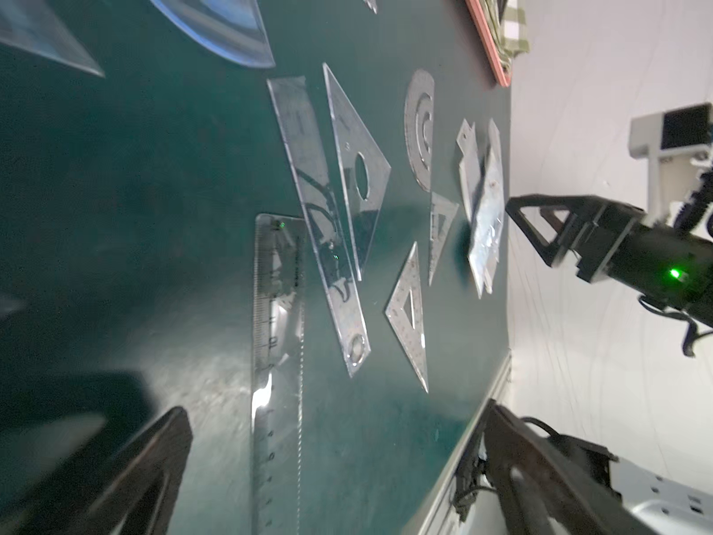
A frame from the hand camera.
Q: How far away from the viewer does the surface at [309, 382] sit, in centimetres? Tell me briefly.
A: About 15.8 centimetres.
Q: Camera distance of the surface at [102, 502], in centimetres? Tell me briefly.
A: 6.1 centimetres, roughly.
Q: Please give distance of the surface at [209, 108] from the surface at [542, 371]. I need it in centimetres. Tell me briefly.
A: ~79.2 centimetres
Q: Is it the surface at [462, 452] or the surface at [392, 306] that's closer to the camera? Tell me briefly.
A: Pretty sure it's the surface at [392, 306].
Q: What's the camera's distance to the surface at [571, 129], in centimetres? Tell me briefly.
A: 60.9 centimetres or so.
